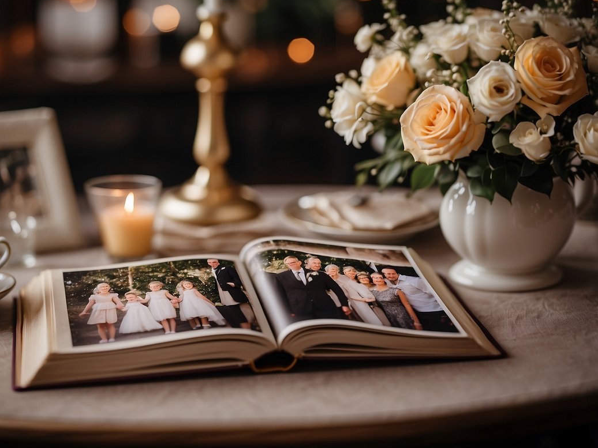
nearer the camera, the framed photograph at (7,174) or the photograph of flower girl at (155,300) ... The photograph of flower girl.
distance the brass candlestick at (209,136) to the white plate at (363,236) ... 23.5 cm.
distance camera to the white plate at (363,236) ... 112.0 cm.
sensor-to-white ceramic vase distance ... 98.4 cm.
distance the photograph of flower girl at (155,300) to the group photo of family at (351,287) ... 16.9 cm.
depth at the group photo of family at (351,287) ... 92.9 cm.
the brass candlestick camera depth ... 124.5 cm.
lens-to-spot at pixel (500,54) distance ... 94.7 cm.
